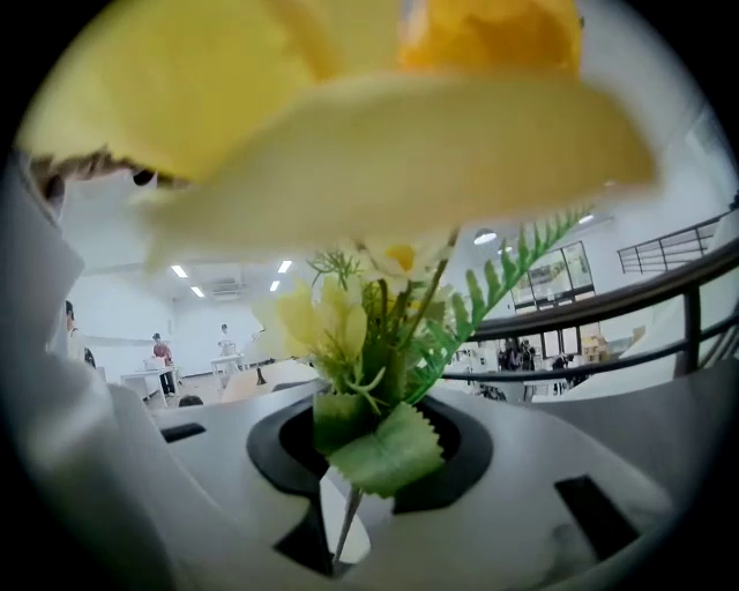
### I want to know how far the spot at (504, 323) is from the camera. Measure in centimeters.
Roughly 51.7 centimeters from the viewpoint.

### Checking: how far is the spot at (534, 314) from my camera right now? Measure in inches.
The spot at (534, 314) sits about 17.7 inches away.

